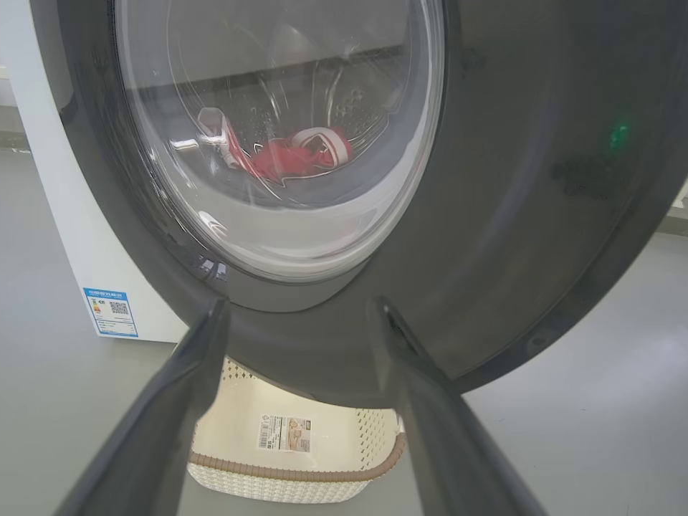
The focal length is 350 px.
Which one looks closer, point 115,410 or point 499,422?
point 115,410

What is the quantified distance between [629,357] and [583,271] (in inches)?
36.33

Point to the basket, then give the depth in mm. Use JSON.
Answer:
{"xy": [299, 459], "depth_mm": 500}

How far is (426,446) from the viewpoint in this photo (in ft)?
0.214

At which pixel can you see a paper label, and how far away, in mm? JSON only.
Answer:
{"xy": [284, 432], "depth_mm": 527}

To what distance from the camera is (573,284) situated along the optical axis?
15.7 centimetres

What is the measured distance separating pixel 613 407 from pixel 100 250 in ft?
3.169

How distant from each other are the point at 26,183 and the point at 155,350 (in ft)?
2.702

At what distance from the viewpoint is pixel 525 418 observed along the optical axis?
2.157 feet

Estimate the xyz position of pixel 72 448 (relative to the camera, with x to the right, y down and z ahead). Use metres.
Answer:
(-0.388, 0.274, 0.435)

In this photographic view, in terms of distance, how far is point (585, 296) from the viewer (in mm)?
156

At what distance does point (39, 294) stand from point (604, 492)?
3.571 feet

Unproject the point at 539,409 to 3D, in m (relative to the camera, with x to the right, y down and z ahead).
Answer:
(0.365, 0.286, 0.680)

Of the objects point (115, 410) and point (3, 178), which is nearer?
point (115, 410)

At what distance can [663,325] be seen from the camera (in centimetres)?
98.9

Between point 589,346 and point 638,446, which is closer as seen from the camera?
point 638,446

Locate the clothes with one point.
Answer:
[288, 153]

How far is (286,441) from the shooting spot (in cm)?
51.7

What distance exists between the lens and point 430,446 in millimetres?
64

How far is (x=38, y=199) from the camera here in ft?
2.907
